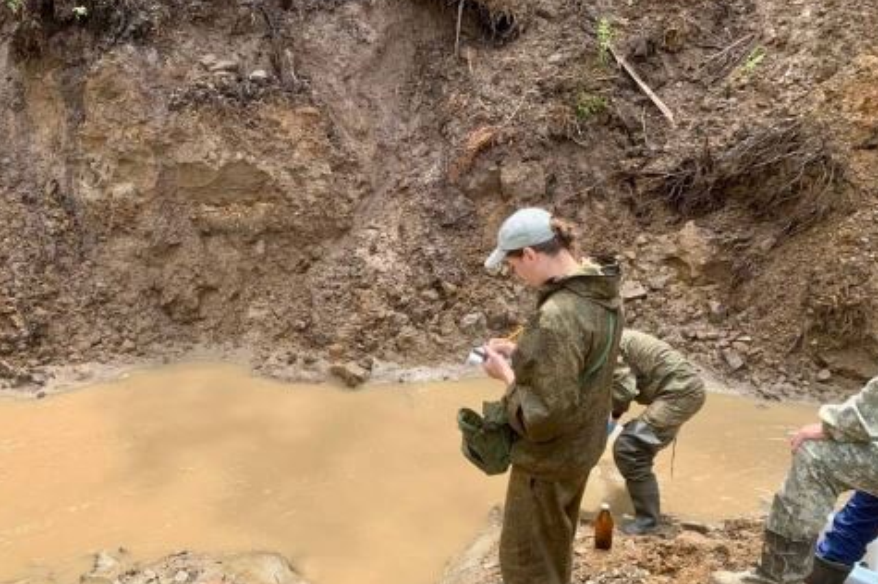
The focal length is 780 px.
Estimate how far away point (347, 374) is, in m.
6.711
